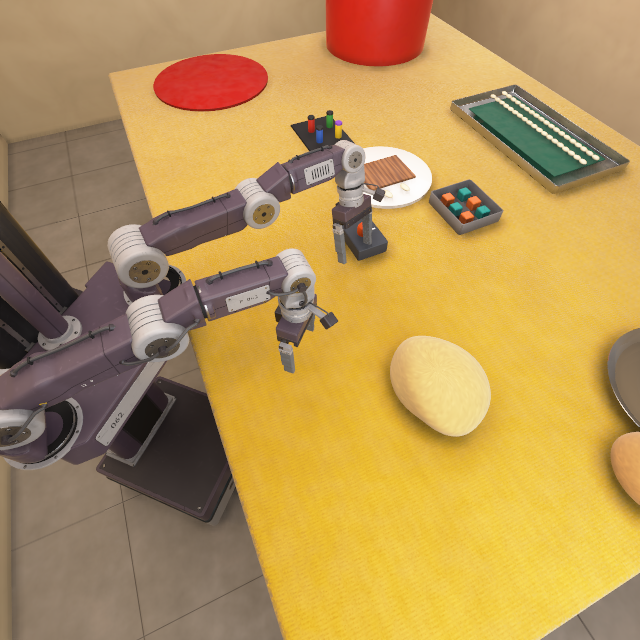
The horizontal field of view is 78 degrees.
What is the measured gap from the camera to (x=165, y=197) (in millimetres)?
1365

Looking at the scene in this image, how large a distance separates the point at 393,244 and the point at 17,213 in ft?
8.238

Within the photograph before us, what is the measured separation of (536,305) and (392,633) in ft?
2.815

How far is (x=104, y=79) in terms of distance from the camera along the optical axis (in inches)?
112.61

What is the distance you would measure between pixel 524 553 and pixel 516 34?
3.228 m

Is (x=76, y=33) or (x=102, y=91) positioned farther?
(x=102, y=91)

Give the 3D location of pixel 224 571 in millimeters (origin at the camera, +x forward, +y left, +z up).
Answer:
(1410, 341, -898)

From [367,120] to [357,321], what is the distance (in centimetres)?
100.5

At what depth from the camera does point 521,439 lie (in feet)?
2.915

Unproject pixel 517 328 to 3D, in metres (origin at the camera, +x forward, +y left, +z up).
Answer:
(1.055, -0.527, -0.023)

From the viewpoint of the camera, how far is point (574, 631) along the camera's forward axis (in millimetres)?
1310

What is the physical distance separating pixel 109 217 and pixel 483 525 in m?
2.562

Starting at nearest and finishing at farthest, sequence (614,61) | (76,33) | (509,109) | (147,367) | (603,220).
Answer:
(147,367)
(603,220)
(509,109)
(614,61)
(76,33)

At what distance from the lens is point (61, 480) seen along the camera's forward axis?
62.48 inches

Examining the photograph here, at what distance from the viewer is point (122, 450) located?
4.299 ft

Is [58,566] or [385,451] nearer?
[385,451]

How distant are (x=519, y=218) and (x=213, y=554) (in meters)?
1.586

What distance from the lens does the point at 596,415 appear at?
91.9 cm

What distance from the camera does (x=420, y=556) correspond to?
2.503 feet

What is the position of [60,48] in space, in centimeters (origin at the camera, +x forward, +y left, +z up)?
(263.0, 172.7, 180.7)

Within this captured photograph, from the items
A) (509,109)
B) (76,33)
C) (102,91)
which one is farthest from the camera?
(102,91)

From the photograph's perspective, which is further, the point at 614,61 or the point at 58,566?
the point at 614,61

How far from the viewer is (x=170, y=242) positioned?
837mm
